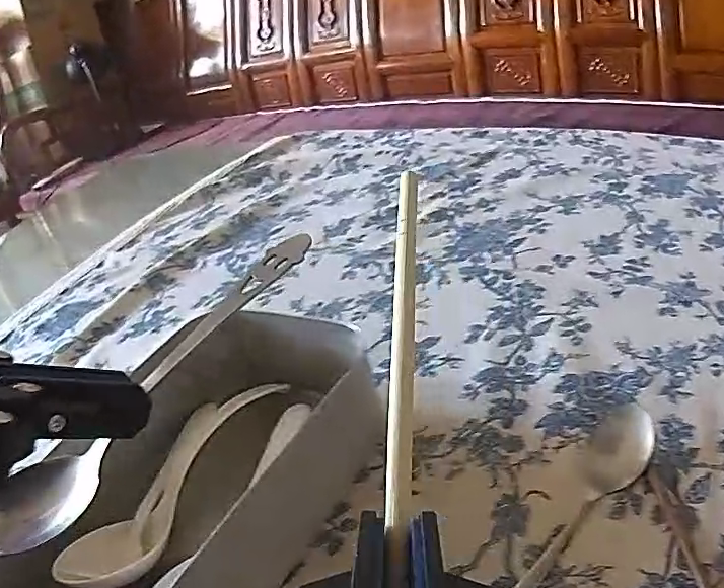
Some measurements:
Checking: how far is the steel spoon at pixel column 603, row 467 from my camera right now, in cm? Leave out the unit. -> 26.0
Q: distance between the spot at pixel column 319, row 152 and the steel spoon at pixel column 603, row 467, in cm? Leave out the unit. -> 61.8
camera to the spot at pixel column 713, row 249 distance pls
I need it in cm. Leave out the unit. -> 40.3
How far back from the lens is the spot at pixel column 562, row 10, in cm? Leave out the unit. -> 120.9
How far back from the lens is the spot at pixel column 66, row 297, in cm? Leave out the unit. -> 58.3
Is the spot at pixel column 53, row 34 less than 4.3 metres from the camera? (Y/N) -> Y
